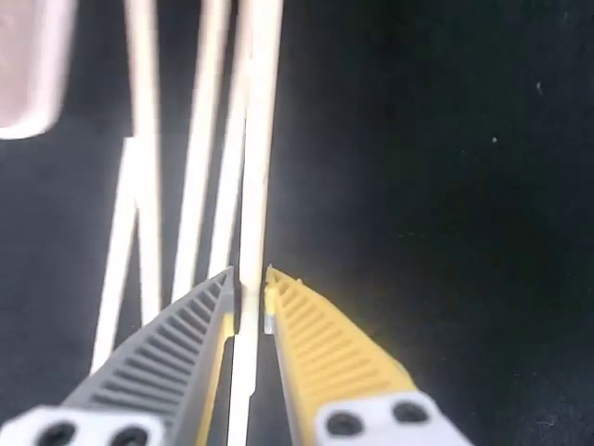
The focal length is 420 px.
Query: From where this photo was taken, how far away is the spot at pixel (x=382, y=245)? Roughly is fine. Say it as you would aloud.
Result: Eighteen centimetres.
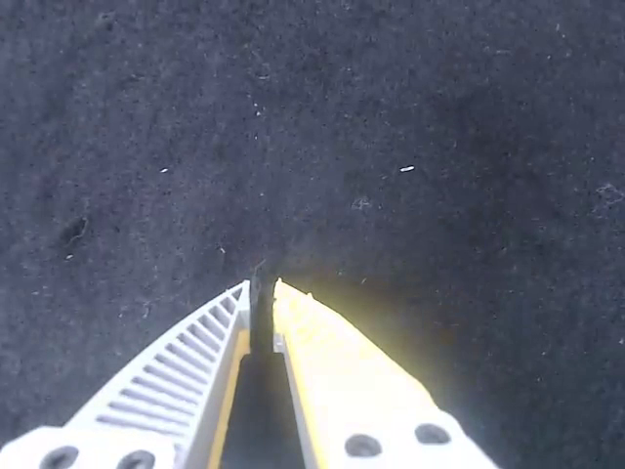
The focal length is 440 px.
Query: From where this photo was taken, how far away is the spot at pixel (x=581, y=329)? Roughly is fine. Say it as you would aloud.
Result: Fifteen centimetres.
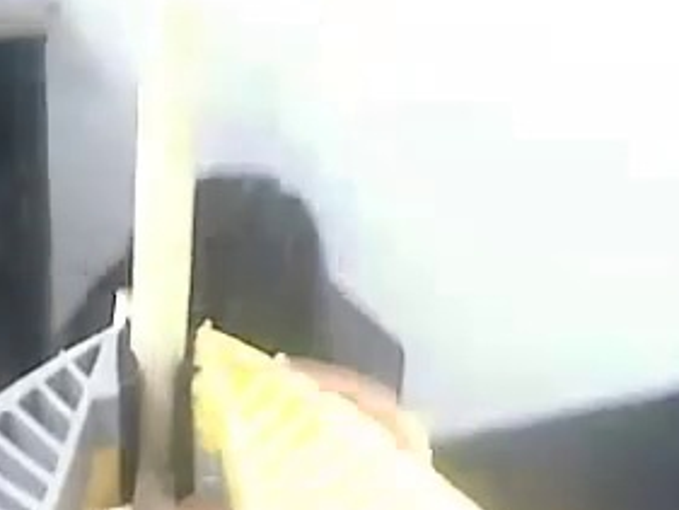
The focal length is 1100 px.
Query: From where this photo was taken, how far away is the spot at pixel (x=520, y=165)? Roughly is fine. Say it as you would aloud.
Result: Ninety-one centimetres.
